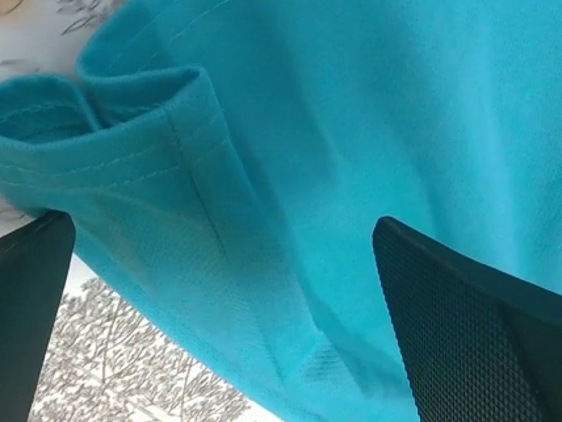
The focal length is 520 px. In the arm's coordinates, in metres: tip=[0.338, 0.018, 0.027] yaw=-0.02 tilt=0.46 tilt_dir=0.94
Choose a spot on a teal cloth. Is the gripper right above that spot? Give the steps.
Teal cloth: pixel (410, 40)
Going straight down, the gripper lands at: (218, 226)
Gap right in the picture ≈ 0.058 m
Gap up in the picture ≈ 0.049 m
Picture right, in the arm's axes = (cos(yaw), sin(yaw)) = (cos(-0.02), sin(-0.02)) = (1.000, -0.020)
Picture up, in the arm's axes = (-sin(yaw), cos(yaw)) = (0.020, 1.000)
Move = gap right × picture right + gap up × picture up = 0.058 × (1.000, -0.020) + 0.049 × (0.020, 1.000) = (0.059, 0.048) m
New position = tip + move = (0.338, 0.018) + (0.059, 0.048) = (0.397, 0.066) m
Length of the move = √(0.059² + 0.048²) = 0.076 m
Lined up (within 0.02 m)? 0.076 ≥ 0.02, so no
